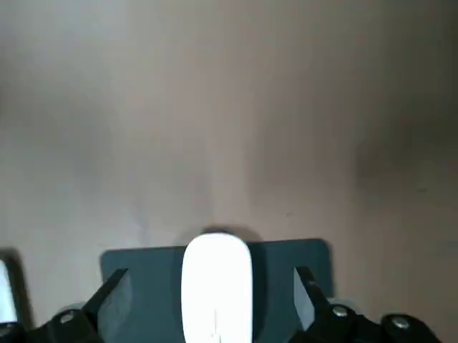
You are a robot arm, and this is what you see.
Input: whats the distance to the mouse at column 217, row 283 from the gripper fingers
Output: About 0.080 meters straight-line.
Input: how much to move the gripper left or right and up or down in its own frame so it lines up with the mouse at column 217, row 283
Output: It's 0.002 meters to the left and 0.044 meters down in the gripper's frame.
